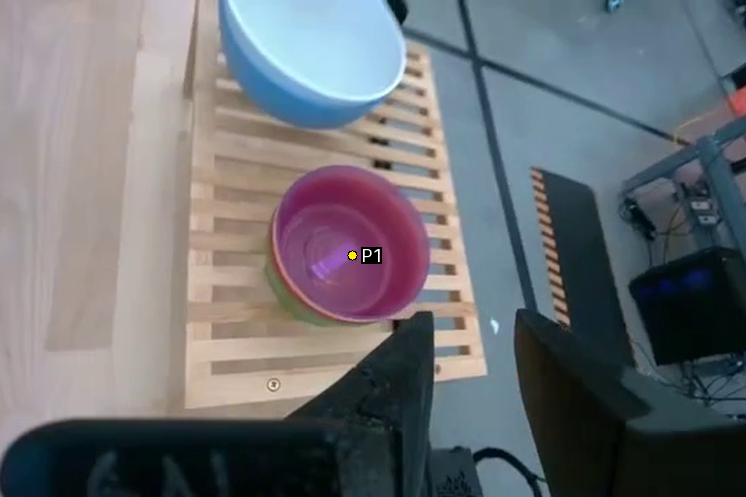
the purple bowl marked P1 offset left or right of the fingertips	0.071 meters to the left
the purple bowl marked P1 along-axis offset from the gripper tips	0.238 meters
